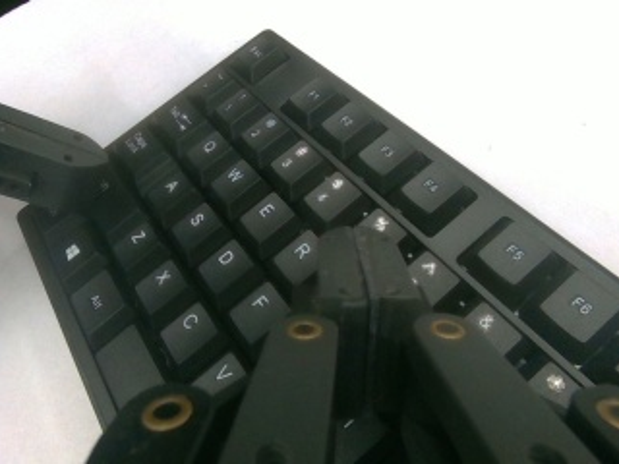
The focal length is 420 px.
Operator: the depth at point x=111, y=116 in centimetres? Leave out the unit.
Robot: 20.4
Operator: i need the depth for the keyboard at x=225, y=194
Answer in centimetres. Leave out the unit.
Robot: 13.8
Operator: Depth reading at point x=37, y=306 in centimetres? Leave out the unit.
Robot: 15.8
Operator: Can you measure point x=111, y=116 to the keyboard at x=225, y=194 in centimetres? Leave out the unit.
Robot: 10.4
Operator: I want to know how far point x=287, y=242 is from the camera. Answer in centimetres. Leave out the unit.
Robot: 12.5
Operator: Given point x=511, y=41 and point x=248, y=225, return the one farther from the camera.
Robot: point x=511, y=41
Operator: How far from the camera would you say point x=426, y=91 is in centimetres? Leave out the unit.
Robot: 16.9
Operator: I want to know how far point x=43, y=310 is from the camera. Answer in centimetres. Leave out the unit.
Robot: 15.7
